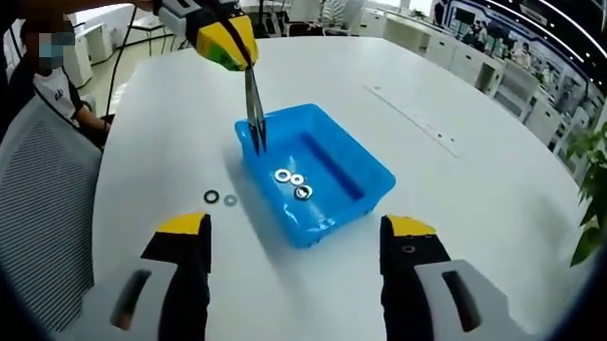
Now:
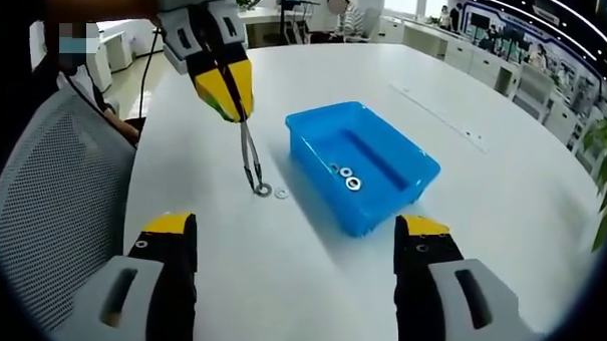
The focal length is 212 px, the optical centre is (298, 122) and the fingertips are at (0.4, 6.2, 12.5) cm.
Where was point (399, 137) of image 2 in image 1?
[355, 145]
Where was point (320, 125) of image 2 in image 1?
[276, 129]
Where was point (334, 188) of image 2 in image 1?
[276, 200]
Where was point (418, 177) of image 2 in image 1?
[374, 187]
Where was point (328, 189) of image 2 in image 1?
[274, 198]
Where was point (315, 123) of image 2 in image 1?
[270, 127]
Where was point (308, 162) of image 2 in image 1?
[256, 169]
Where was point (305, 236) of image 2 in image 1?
[251, 246]
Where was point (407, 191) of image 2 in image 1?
[362, 201]
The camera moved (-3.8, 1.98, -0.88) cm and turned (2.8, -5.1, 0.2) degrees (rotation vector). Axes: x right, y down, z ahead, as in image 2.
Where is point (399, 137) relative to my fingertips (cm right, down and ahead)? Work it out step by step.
Same point in image 1: (355, 145)
Lens distortion: too large to triangulate
Depth ≈ 24.7 cm
Right of the camera ≈ 12.8 cm
Down from the camera ≈ 2.0 cm
Offset = (right, down, depth) - fingertips = (12.8, 2.0, 24.7) - (0.4, 6.2, 12.5) = (12.4, -4.2, 12.2) cm
Between the fingers? no
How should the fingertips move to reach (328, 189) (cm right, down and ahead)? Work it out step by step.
Same point in image 1: (274, 198)
Lens distortion: too large to triangulate
Depth ≈ 20.8 cm
Right of the camera ≈ 3.0 cm
Down from the camera ≈ 6.8 cm
Offset = (right, down, depth) - fingertips = (3.0, 6.8, 20.8) - (0.4, 6.2, 12.5) = (2.6, 0.6, 8.3) cm
Between the fingers? no
